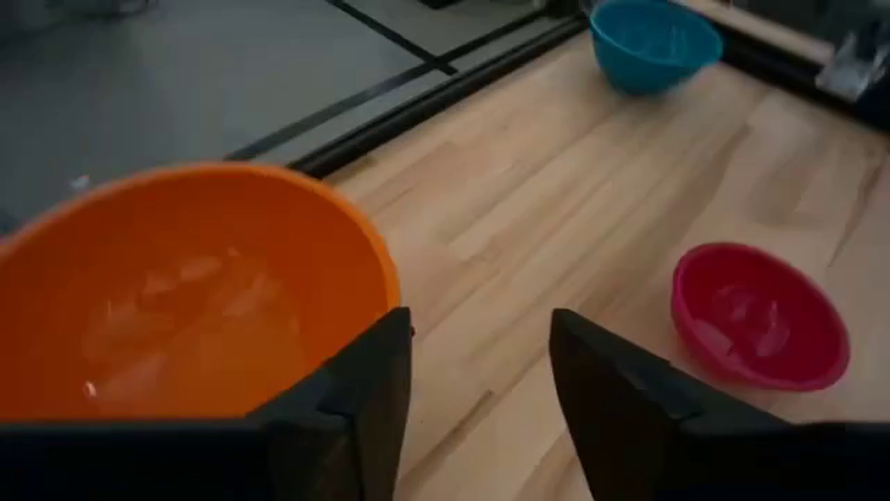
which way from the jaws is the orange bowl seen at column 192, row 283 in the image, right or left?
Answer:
Left
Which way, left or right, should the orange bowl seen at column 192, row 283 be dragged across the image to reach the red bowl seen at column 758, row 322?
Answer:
Right
